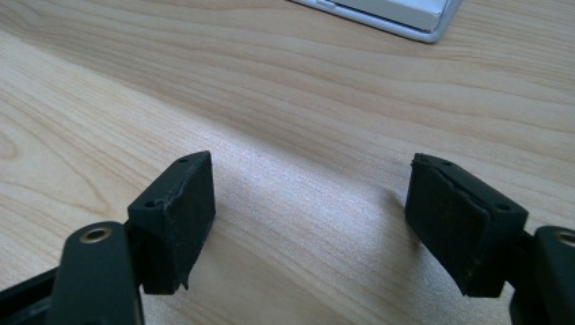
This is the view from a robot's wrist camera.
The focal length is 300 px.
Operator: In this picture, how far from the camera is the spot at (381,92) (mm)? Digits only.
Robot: 132
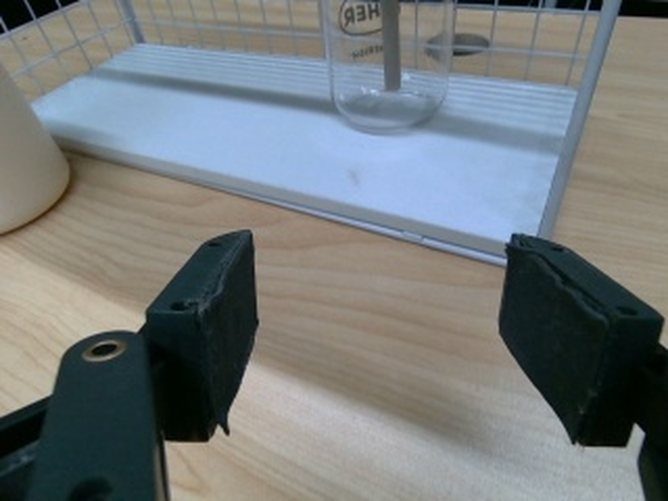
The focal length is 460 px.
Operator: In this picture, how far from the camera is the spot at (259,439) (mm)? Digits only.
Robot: 167
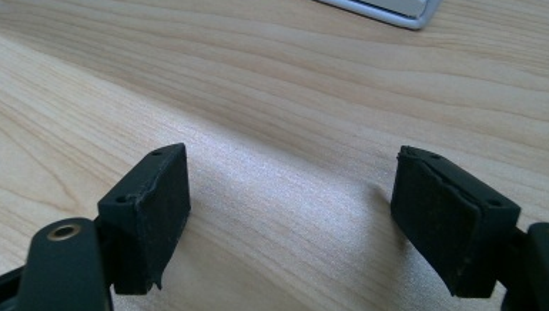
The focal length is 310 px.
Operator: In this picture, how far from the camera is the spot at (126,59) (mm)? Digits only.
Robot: 135
